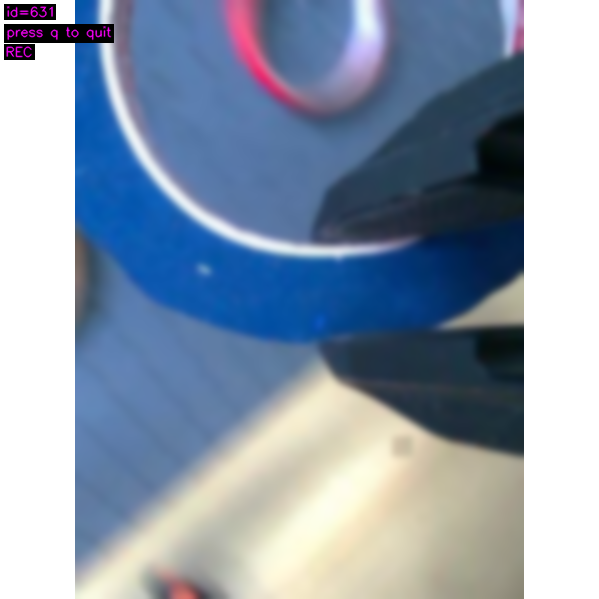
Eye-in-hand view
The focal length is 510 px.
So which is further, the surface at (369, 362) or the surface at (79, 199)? The surface at (79, 199)
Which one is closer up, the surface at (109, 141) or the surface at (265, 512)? The surface at (109, 141)
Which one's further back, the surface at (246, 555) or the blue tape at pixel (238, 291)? The surface at (246, 555)
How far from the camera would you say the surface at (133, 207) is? Roughly 3.9 inches
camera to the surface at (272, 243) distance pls Roughly 3.7 inches
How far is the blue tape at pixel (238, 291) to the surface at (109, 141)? Roughly 1.5 inches
